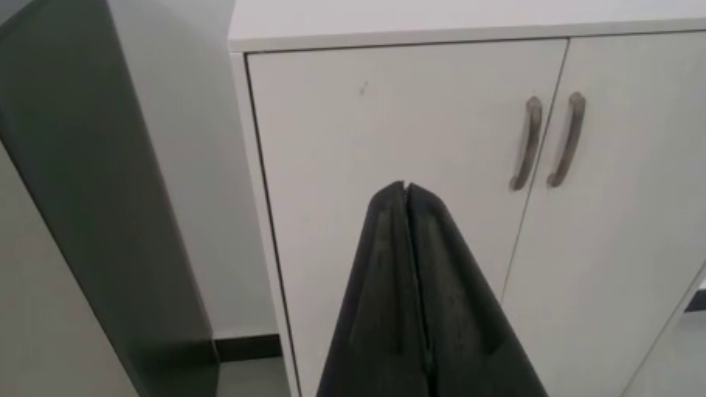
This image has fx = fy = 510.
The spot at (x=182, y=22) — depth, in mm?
About 585 millimetres
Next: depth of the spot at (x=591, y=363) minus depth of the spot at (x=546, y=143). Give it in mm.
About 235 millimetres
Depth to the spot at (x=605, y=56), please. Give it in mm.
About 371 millimetres
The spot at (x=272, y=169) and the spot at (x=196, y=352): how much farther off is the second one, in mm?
About 417 millimetres
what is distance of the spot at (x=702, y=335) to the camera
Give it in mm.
About 980 millimetres
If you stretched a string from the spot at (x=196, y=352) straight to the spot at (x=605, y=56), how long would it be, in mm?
About 707 millimetres
